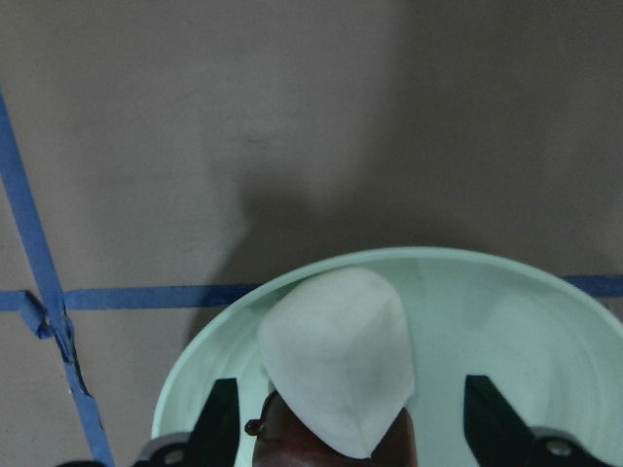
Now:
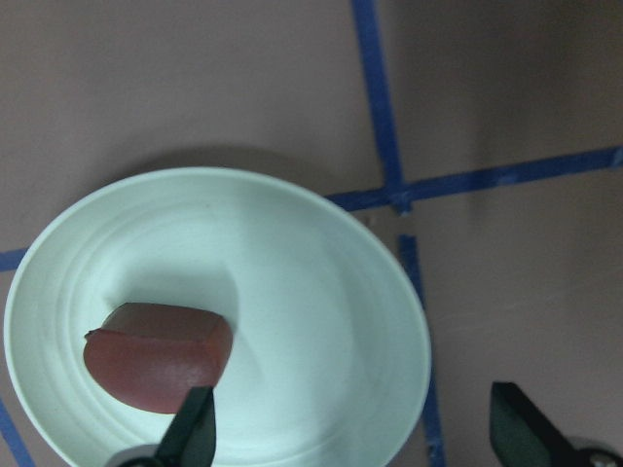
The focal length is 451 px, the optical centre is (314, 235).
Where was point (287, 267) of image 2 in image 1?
[493, 349]
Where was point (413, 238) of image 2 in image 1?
out of view
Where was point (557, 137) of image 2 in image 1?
out of view
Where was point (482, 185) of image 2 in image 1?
out of view
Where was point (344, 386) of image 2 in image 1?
out of view
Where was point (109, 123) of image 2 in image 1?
[324, 155]
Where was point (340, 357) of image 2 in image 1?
hidden
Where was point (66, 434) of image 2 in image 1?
out of view
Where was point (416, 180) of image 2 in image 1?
out of view
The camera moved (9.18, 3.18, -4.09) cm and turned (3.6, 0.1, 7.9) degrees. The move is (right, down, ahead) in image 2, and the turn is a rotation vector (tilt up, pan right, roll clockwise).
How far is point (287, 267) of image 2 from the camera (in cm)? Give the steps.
Same point in image 1: (493, 349)
Lens distortion: small
With the camera's turn undone = (493, 349) rotated by (-3.6, -0.1, -7.9) degrees = (511, 353)
Shift in x = 511 − 287 = 224 px
Pixels from centre = 511 − 314 = 197 px
Depth = (focal length × move right − pixels from centre × move ahead) ÷ shift = (451 × 9.18 − 197 × (-4.09)) ÷ 224 = (4140.18 − (-805.73)) ÷ 224 = 4945.91 ÷ 224 = 22.1 cm
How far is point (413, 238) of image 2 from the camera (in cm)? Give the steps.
Same point in image 1: out of view, so can't triangulate
Depth by eye ≈ 22.3 cm
